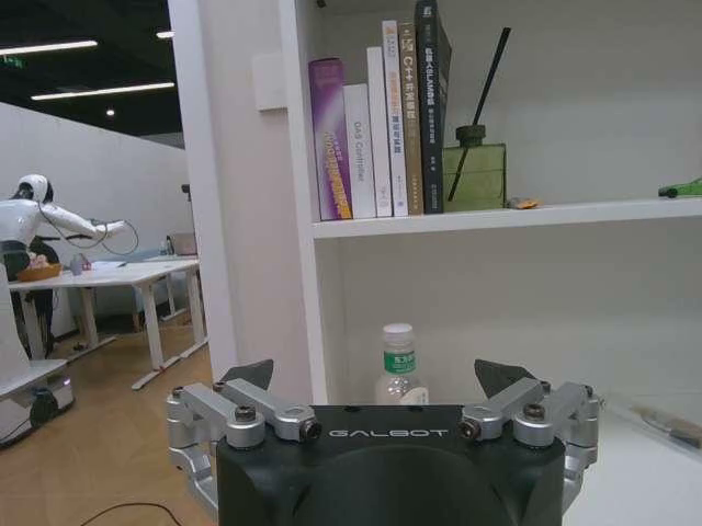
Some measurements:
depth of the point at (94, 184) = 413.9 centimeters
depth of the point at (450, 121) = 71.1 centimeters
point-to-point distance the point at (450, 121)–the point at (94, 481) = 210.1 centimeters
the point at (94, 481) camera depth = 187.7 centimeters
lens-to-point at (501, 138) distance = 70.8 centimeters
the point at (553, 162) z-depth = 70.7 centimeters
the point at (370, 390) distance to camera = 79.4 centimeters
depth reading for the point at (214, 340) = 80.6 centimeters
